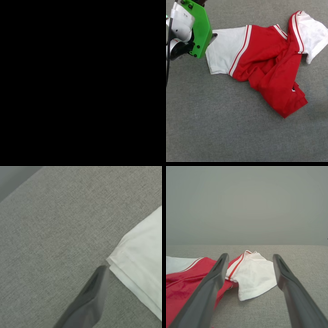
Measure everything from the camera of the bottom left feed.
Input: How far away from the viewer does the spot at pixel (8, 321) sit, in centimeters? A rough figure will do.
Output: 20 cm
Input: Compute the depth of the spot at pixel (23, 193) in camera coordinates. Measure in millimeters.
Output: 242 mm
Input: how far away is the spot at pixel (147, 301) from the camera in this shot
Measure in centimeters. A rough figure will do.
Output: 16 cm
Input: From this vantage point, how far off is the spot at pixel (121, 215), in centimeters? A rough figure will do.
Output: 19 cm
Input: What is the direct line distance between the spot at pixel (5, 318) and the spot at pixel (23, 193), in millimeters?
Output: 142 mm
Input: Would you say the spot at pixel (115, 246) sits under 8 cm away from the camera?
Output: No
